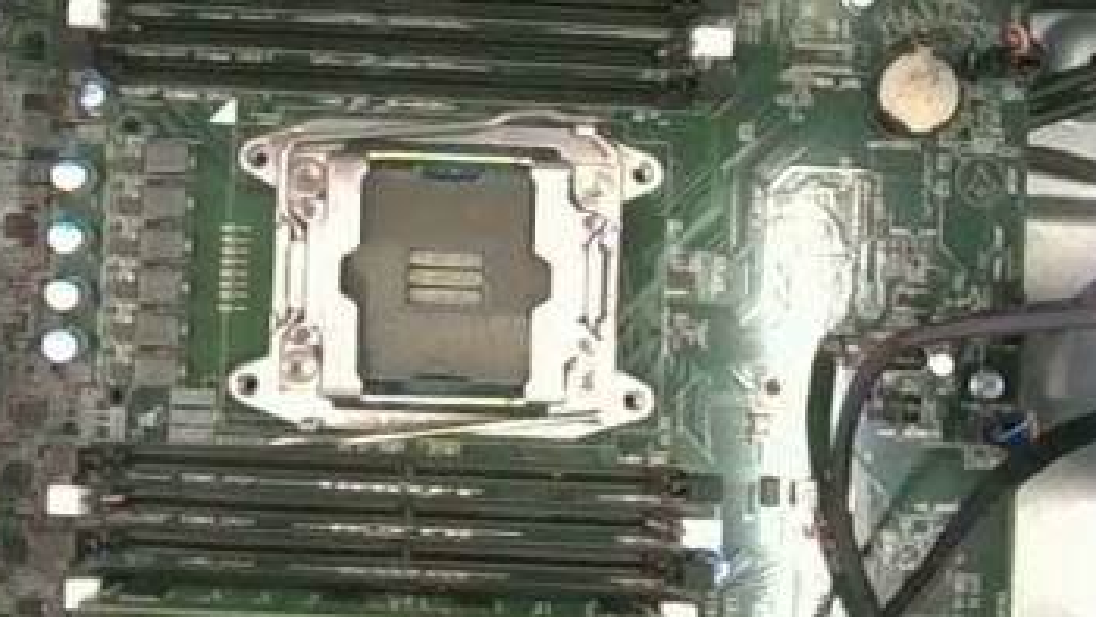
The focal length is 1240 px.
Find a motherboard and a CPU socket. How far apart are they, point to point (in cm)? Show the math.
Motherboard: at (342, 286), depth ≈ 30.4 cm
CPU socket: at (449, 255), depth ≈ 30.5 cm
Difference in the image plane ≈ 2.7 cm
Depth difference = 30.5 - 30.4 = 0.1 cm
Distance = √(difference in the image plane² + depth difference²) = √(2.7² + 0.1²) = 2.7 cm
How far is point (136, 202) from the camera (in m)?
0.31
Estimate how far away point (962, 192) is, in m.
0.31
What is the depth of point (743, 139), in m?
0.31
